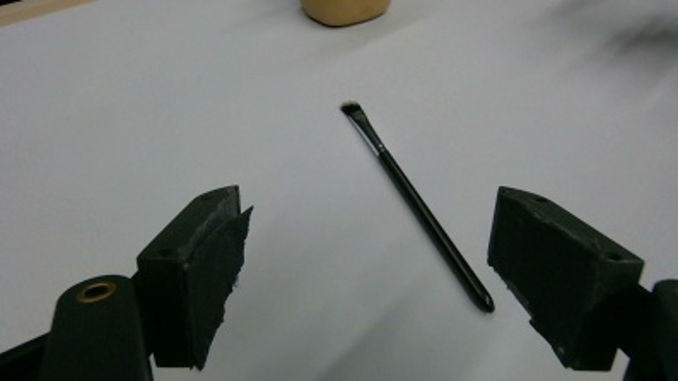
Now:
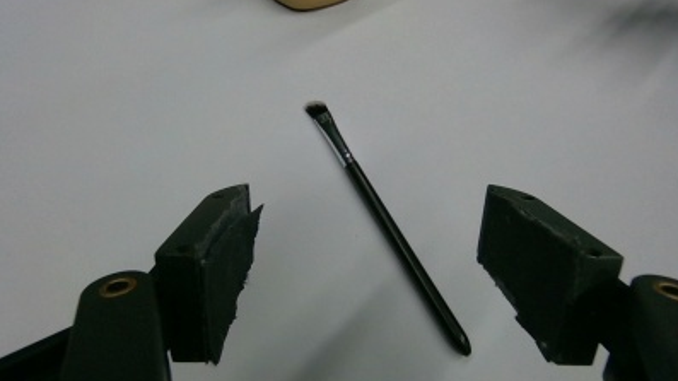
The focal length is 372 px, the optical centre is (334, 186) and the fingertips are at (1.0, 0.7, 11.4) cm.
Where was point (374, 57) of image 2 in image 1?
[401, 66]
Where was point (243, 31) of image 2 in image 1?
[282, 44]
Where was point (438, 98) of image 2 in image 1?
[460, 102]
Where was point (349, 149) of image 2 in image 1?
[381, 141]
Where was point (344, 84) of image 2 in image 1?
[374, 88]
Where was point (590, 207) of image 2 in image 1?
[600, 205]
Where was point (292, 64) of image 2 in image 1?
[327, 71]
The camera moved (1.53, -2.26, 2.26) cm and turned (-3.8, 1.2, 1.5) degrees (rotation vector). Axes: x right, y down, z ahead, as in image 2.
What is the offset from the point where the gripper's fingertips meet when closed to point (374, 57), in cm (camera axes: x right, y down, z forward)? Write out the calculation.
Match in image 1: (401, 66)
Lens distortion: small
Without the rotation = (401, 66) rotated by (3.8, -1.2, -1.5) degrees = (391, 37)
Disparity in y = 37 - 57 = -20 px
Pixels from centre = 37 - 186 = -149 px
Depth = (focal length * move down - pixels from centre * move ahead) / disparity = (372 * (-2.26) - (-149) * 2.26) / (-20) = (-840.72 - (-336.74)) / (-20) = -503.98 / (-20) = 25.2 cm
Right of the camera = (x - centre x) * depth / focal length = (374 - 334) * 25.2 / 372 = 2.7 cm
Down from the camera = (y - centre y) * depth / focal length = (57 - 186) * 25.2 / 372 = -8.7 cm
Offset = (right, down, depth) - fingertips = (2.7, -8.7, 25.2) - (1.0, 0.7, 11.4) = (1.7, -9.4, 13.8) cm
Between the fingers? no
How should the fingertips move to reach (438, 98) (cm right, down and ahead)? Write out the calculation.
Match in image 1: (460, 102)
Lens distortion: small
Without the rotation = (460, 102) rotated by (3.8, -1.2, -1.5) degrees = (451, 73)
Disparity in y = 73 - 98 = -25 px
Pixels from centre = 73 - 186 = -113 px
Depth = (focal length * move down - pixels from centre * move ahead) / disparity = (372 * (-2.26) - (-113) * 2.26) / (-25) = (-840.72 - (-255.38)) / (-25) = -585.34 / (-25) = 23.4 cm
Right of the camera = (x - centre x) * depth / focal length = (438 - 334) * 23.4 / 372 = 6.5 cm
Down from the camera = (y - centre y) * depth / focal length = (98 - 186) * 23.4 / 372 = -5.5 cm
Offset = (right, down, depth) - fingertips = (6.5, -5.5, 23.4) - (1.0, 0.7, 11.4) = (5.5, -6.2, 12.0) cm
Between the fingers? no
